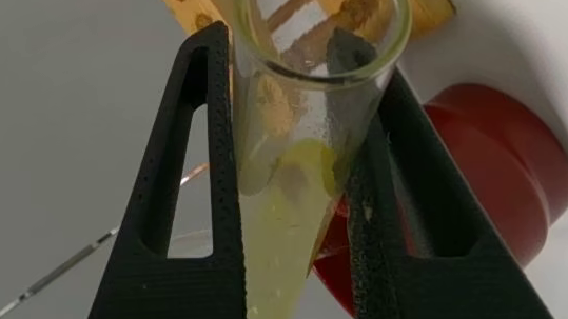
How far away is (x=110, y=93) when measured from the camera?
1.427ft

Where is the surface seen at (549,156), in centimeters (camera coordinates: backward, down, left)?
(-27.1, -0.2, -10.1)

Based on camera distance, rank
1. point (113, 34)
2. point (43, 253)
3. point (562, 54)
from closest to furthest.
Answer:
point (562, 54)
point (43, 253)
point (113, 34)

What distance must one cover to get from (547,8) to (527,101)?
0.156 ft

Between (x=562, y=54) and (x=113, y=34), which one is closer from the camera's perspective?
(x=562, y=54)

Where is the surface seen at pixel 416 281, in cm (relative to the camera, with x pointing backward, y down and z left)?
(-8.2, 1.4, -1.5)

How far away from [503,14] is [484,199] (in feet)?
0.224

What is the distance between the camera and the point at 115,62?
0.438 meters

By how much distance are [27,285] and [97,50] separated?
153 millimetres

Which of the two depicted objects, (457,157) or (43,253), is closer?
(457,157)

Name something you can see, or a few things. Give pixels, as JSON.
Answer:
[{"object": "tube", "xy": [295, 121]}]

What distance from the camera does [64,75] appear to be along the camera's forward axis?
0.425 m

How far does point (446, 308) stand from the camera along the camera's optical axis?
0.078m

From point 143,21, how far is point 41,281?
17.9 cm

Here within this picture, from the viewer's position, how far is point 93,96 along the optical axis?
0.431 m

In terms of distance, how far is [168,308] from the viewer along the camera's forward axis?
3.06 inches

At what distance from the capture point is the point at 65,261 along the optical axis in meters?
0.415

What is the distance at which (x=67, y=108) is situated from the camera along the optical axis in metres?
0.424
